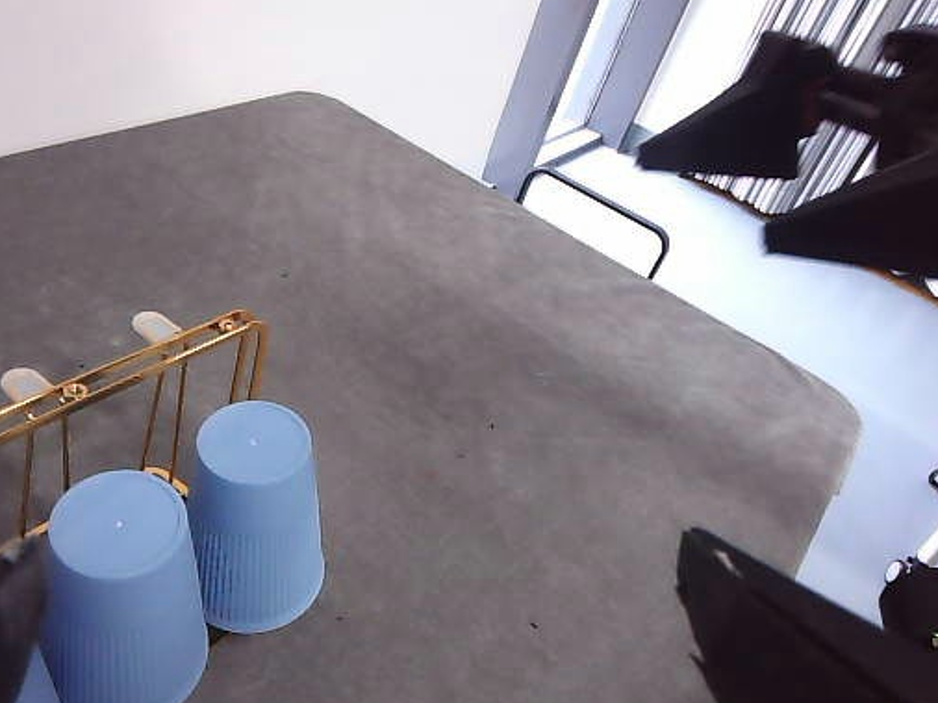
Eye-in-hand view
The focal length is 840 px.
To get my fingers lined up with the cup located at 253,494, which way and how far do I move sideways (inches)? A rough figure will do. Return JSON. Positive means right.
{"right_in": -2}
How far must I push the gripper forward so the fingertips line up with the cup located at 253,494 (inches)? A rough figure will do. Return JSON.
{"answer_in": 10}
